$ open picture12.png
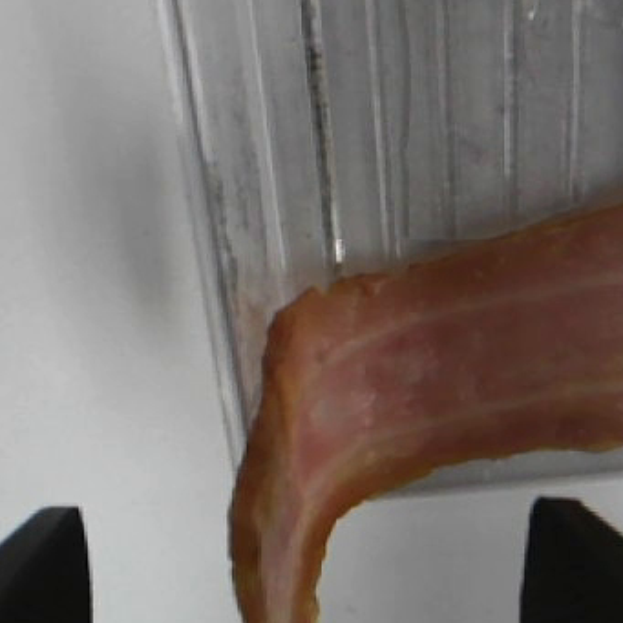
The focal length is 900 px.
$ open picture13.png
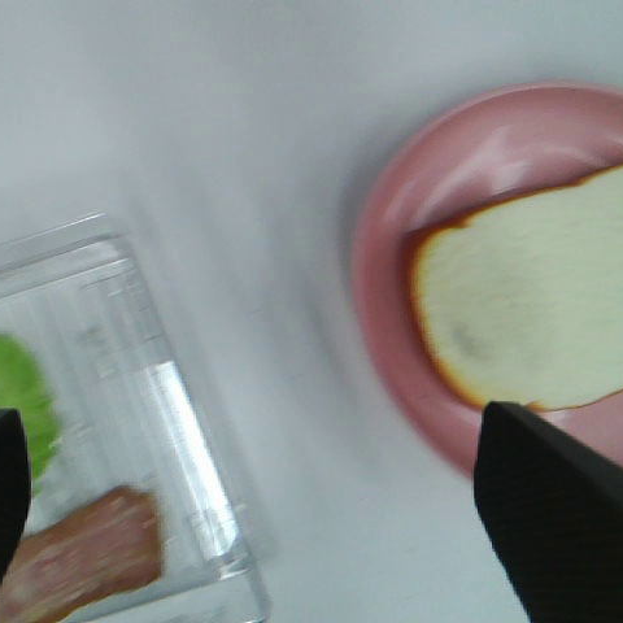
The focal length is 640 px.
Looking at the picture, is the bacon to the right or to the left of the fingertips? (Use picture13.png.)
left
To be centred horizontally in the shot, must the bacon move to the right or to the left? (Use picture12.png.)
left
